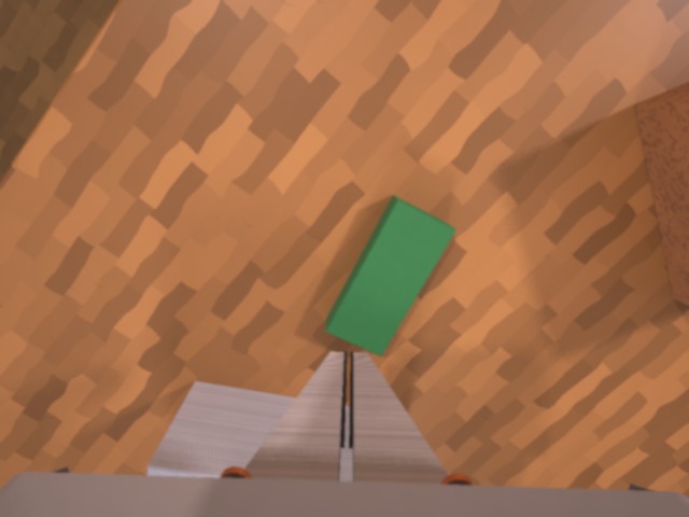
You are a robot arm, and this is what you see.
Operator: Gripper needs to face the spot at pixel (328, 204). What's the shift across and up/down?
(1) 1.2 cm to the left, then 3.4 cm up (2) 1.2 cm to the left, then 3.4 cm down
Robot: 1
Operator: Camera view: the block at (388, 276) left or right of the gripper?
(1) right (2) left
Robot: 1
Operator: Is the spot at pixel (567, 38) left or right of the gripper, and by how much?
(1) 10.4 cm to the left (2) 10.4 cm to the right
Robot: 2
